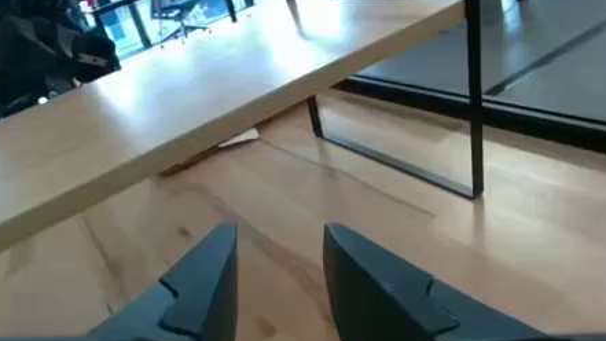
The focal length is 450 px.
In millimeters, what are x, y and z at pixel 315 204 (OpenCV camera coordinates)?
(9, 28, 383)

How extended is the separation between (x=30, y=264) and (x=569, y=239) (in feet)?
1.42

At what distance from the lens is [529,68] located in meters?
2.31

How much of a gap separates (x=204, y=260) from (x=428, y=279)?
3.9cm

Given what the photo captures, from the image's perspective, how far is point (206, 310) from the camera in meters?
0.06

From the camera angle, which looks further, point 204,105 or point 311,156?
point 311,156

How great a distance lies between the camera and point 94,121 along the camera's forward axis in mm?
243

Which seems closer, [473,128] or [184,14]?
[473,128]

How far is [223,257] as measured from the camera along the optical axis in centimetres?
8.2

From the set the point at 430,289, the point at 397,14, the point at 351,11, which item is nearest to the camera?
the point at 430,289

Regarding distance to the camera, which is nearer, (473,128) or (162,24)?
(473,128)

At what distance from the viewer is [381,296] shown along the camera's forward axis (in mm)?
77

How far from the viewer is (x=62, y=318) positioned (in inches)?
12.69

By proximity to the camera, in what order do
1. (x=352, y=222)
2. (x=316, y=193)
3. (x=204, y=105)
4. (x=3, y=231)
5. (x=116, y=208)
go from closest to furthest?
(x=3, y=231) → (x=204, y=105) → (x=352, y=222) → (x=316, y=193) → (x=116, y=208)

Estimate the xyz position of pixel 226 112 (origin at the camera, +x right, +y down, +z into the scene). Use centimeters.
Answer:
(-3.7, -2.8, 21.1)

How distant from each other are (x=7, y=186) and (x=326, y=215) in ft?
0.77

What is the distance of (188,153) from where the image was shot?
0.672 feet

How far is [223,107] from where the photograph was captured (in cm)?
21.6

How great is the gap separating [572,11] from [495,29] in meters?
0.42

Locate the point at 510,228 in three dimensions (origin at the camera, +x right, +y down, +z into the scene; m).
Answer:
(0.135, 0.038, 0.312)

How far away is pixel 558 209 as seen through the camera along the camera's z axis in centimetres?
31.9

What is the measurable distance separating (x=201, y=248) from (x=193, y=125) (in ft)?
0.42

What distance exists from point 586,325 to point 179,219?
0.31 m
